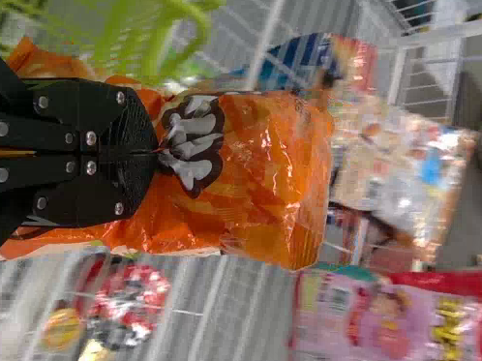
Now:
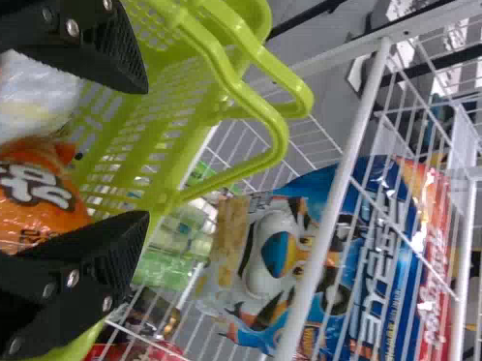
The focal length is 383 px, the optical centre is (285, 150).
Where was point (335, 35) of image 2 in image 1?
out of view
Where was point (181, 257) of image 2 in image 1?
hidden
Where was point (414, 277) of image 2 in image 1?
hidden
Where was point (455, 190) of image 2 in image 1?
[387, 58]
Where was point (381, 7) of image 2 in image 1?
out of view
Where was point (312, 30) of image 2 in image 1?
out of view
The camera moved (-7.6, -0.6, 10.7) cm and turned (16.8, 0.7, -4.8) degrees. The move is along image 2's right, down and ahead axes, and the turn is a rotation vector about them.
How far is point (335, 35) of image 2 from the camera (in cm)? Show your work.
Match in image 1: out of view, so can't triangulate
Depth ≈ 210.5 cm
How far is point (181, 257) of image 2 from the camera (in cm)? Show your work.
Match in image 1: hidden, so can't triangulate
Depth ≈ 73.3 cm
